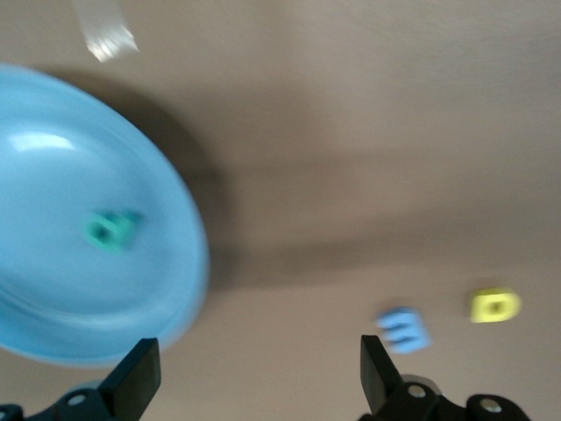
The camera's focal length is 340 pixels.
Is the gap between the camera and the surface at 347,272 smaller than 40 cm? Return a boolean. true
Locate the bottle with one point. not visible
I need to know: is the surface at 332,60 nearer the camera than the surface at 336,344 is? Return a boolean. true
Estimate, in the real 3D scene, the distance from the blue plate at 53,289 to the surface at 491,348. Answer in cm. 32.8
